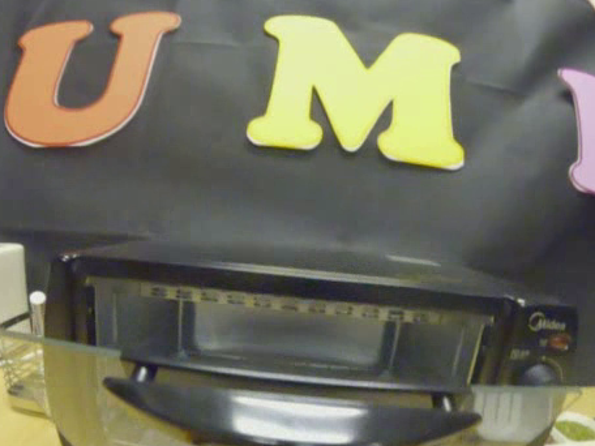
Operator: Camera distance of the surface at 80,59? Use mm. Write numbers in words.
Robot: Six hundred forty millimetres
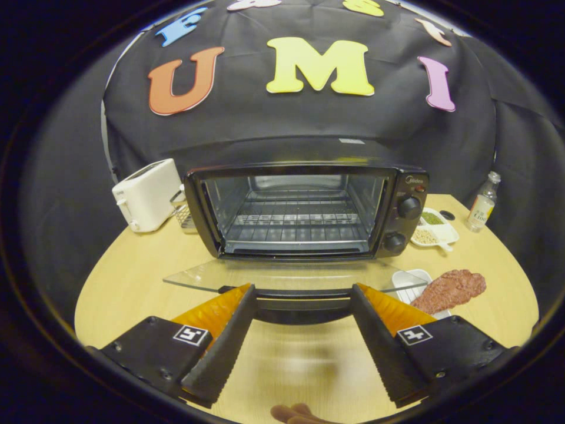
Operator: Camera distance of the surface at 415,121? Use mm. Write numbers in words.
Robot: Four hundred eighty-four millimetres
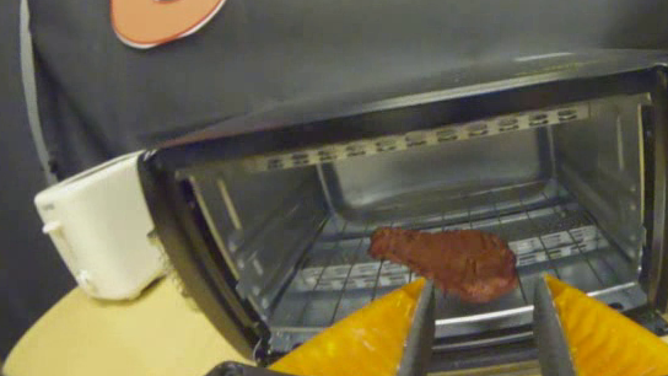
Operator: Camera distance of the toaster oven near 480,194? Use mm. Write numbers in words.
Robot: Three hundred ninety-two millimetres
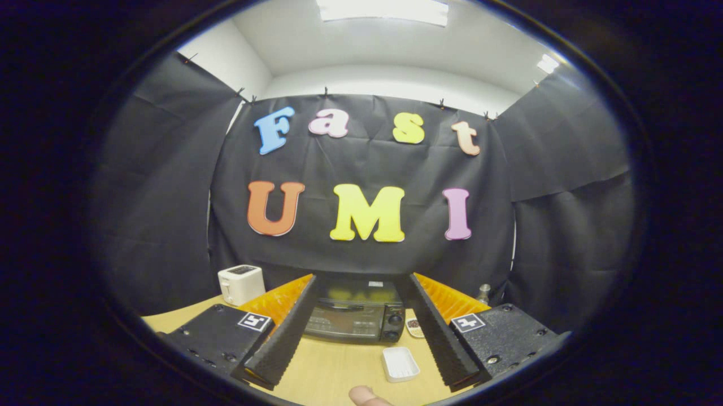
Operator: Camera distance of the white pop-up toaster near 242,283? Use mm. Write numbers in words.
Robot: Five hundred twenty-six millimetres
